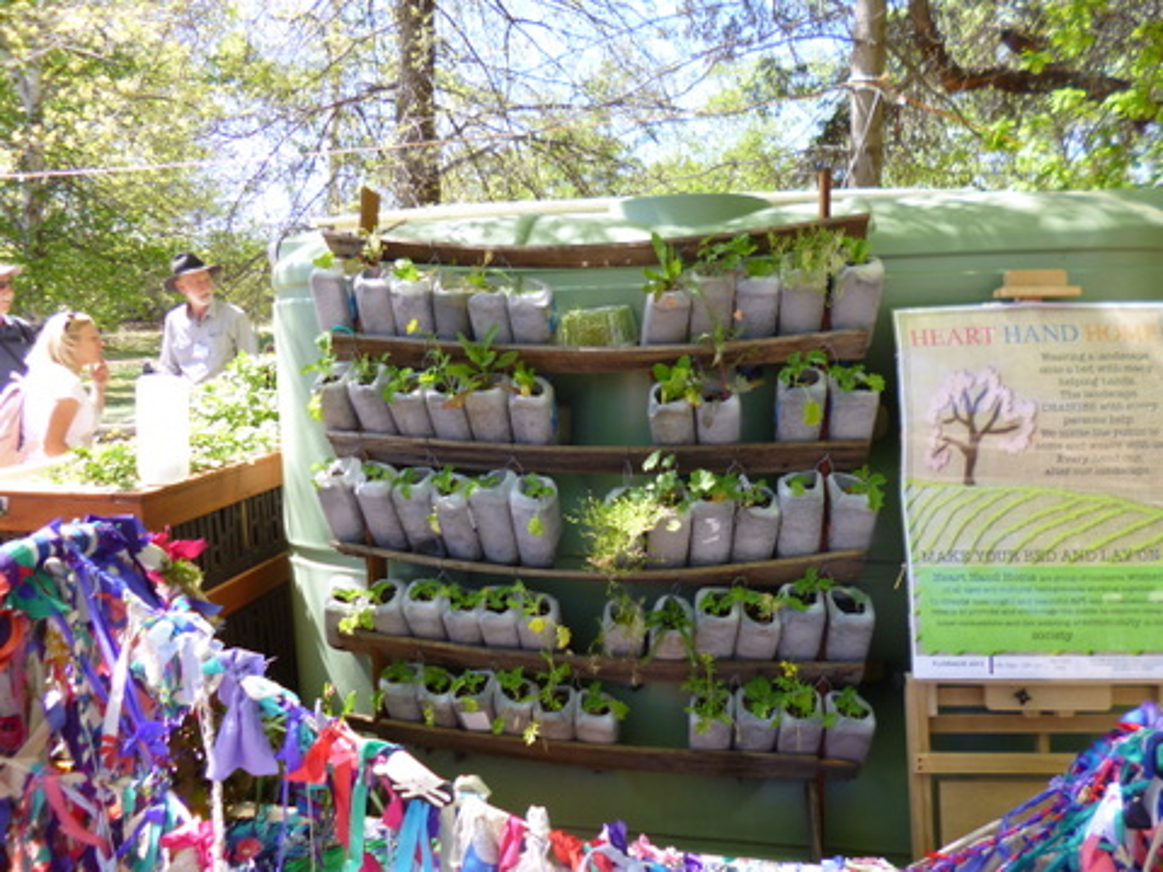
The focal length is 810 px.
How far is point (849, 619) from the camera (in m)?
1.815
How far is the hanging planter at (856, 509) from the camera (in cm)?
201.1
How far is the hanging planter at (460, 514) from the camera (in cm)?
185.2
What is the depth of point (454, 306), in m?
2.159
